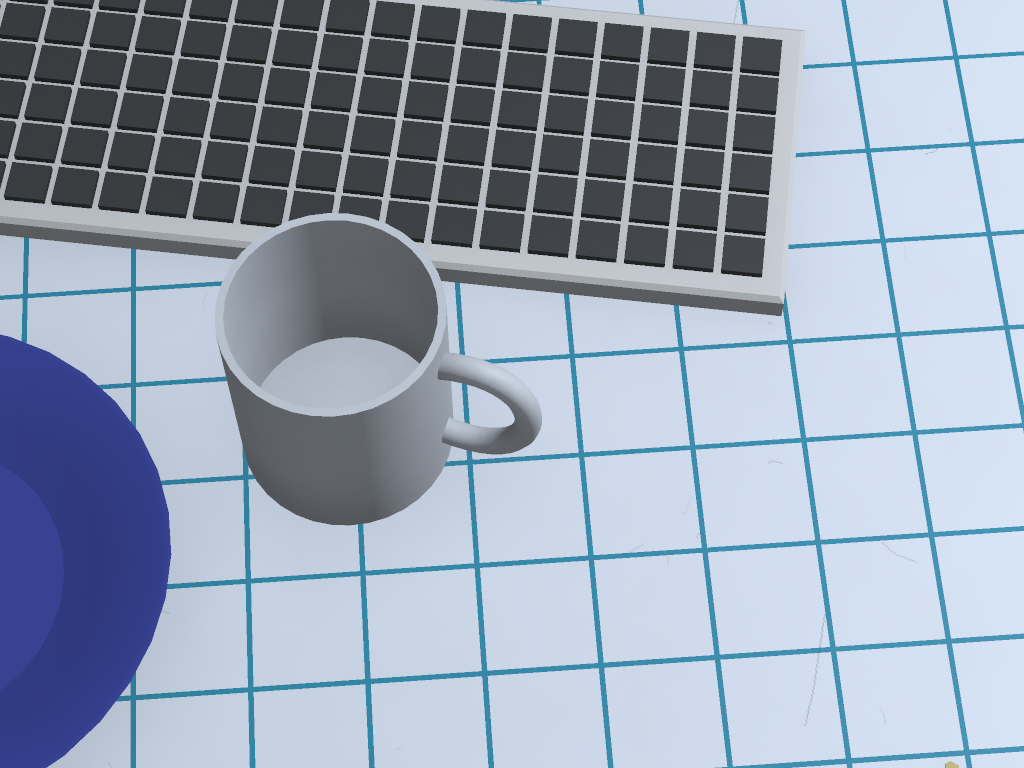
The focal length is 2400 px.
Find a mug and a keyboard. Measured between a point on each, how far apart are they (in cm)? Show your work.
Mug: pixel (348, 347), depth ≈ 93.6 cm
Keyboard: pixel (414, 136), depth ≈ 96.5 cm
Gap across the image ≈ 8.9 cm
Depth gap = 96.5 - 93.6 = 2.9 cm
Total distance = sqrt(gap across the image^2 + depth gap^2) = sqrt(8.9^2 + 2.9^2) = 9.4 cm
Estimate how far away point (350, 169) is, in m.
0.958
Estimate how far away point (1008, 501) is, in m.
0.909
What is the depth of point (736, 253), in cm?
93.9
